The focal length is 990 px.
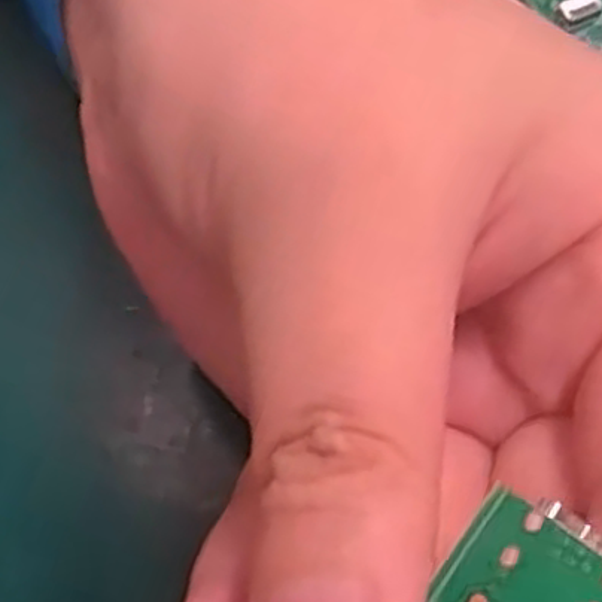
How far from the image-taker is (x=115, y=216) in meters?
0.15

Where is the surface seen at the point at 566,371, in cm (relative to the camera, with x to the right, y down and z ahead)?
(2.9, 0.8, 10.6)

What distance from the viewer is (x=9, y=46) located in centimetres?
22.0

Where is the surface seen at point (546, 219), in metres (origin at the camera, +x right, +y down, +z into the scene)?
(0.026, -0.009, 0.104)

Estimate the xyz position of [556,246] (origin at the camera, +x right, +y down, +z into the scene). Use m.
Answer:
(0.027, -0.006, 0.104)

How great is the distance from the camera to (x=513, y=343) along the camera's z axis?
0.364 feet

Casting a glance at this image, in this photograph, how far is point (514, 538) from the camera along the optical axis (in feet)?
0.28

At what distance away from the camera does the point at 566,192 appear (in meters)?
0.10

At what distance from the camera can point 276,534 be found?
3.41 inches

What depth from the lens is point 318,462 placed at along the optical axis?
0.287ft

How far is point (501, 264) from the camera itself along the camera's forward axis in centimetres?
10.6

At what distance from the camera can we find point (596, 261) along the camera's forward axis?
10.1cm
